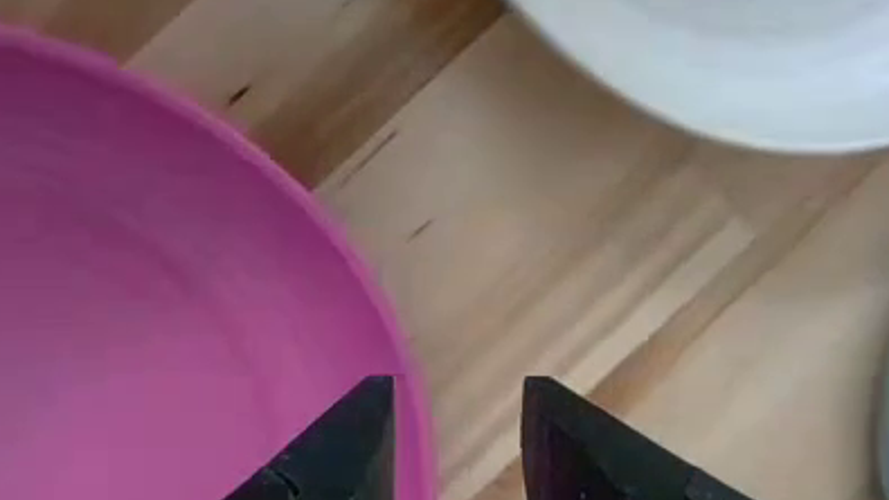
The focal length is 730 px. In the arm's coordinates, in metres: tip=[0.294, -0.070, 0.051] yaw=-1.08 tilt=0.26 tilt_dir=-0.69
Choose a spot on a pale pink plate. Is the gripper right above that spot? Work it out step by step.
Pale pink plate: at (32, 309)
Spot straight below the gripper: (384, 307)
Error right in the picture ≈ -0.076 m
Error up in the picture ≈ 0.003 m
Picture right, in the arm's axes = (cos(yaw), sin(yaw)) = (cos(-1.08), sin(-1.08)) = (0.471, -0.882)
Picture up, in the arm's axes = (-sin(yaw), cos(yaw)) = (0.882, 0.471)
Move = error right × picture right + error up × picture up = -0.076 × (0.471, -0.882) + 0.003 × (0.882, 0.471) = (-0.033, 0.068) m
Target = tip + move = (0.294, -0.070) + (-0.033, 0.068) = (0.261, -0.002) m
Length of the move = √((-0.033)² + 0.068²) = 0.076 m
Lined up (within 0.02 m)? 0.076 ≥ 0.02, so no
